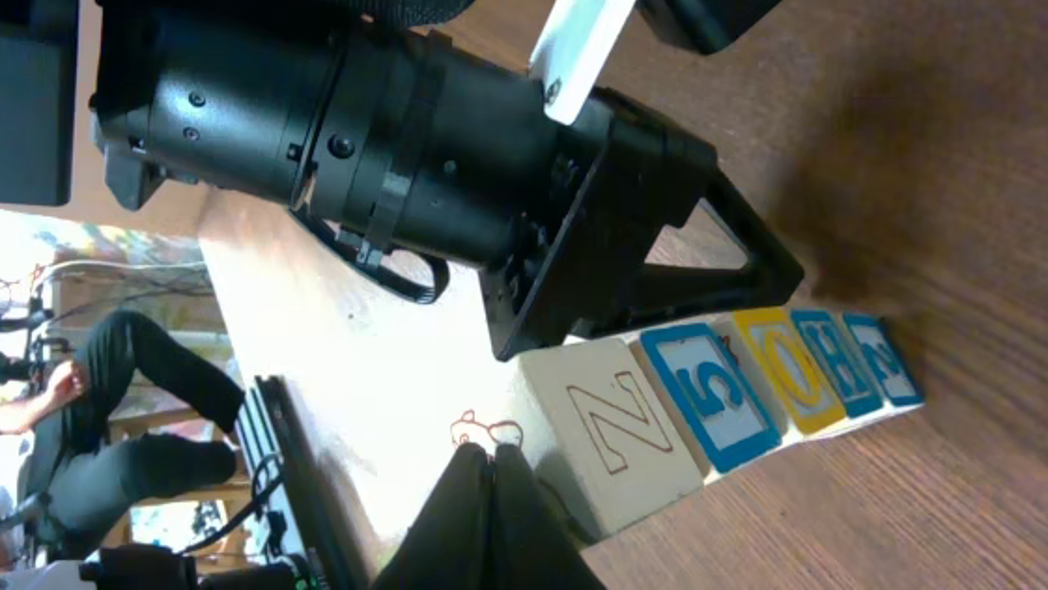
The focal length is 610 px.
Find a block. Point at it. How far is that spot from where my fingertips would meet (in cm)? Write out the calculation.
Where the fingertips would meet: at (490, 474), depth ~ 9.5 cm
Block: at (703, 396), depth ~ 12.3 cm
Forward = object depth - fingertip depth = 12.3 - 9.5 = 2.8 cm
Right of the fingertips ~ 4.3 cm
Down from the fingertips ~ -0.5 cm
Distance = sqrt(forward**2 + right**2 + down**2) = sqrt(2.8**2 + 4.3**2 + (-0.5)**2) = 5.2 cm
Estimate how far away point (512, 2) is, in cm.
35.1
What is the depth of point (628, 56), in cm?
28.2
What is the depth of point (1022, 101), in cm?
17.2
